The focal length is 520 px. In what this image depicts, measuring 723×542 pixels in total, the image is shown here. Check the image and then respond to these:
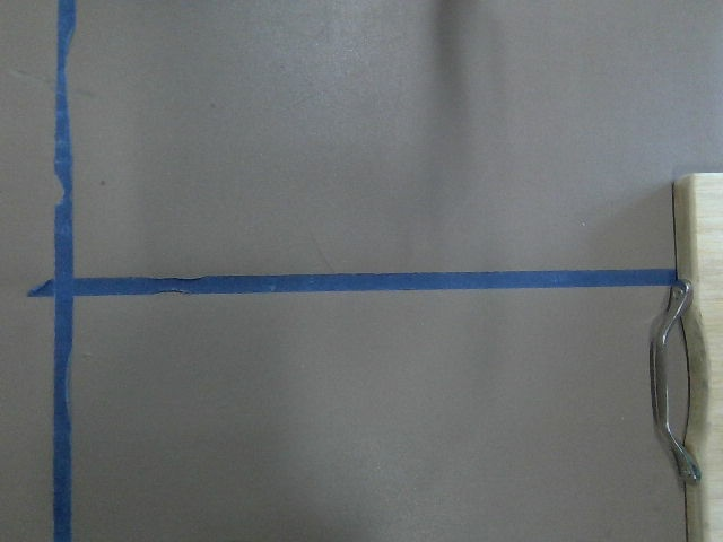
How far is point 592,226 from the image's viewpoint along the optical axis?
1.028ft

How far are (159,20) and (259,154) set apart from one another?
0.308 ft

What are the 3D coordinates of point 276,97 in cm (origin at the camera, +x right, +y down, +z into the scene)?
(-5.0, -9.9, 30.0)

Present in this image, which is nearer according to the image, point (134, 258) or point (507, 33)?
point (134, 258)

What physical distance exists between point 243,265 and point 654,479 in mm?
275

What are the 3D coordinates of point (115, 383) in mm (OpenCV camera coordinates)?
(-137, 63, 289)

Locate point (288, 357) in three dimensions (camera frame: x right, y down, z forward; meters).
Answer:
(-0.042, 0.050, 0.297)

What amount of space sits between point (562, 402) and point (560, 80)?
7.58 inches

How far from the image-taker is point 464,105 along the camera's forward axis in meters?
0.309

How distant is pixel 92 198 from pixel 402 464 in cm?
23.1

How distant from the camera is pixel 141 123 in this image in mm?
294

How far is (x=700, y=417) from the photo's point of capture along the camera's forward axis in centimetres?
30.4

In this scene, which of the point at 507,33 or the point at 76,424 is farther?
the point at 507,33

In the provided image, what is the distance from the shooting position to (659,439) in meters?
0.313

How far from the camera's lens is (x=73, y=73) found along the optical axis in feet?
0.956

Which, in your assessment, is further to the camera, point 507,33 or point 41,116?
point 507,33

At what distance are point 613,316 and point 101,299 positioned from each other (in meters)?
0.296

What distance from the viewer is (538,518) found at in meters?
0.306

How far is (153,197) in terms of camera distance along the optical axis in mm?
293

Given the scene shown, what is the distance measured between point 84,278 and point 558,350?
274 millimetres

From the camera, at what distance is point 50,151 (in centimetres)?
28.9
